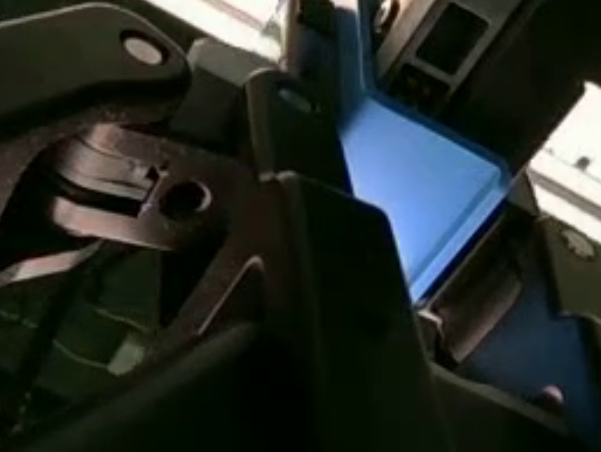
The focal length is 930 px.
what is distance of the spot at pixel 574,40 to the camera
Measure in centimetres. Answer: 12.1
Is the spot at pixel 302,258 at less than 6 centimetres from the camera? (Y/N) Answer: N
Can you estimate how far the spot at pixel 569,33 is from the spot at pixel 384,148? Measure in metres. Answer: 0.029
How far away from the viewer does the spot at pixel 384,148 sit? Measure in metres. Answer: 0.129
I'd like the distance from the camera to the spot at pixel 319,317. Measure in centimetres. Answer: 8.3
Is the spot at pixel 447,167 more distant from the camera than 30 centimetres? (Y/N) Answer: N
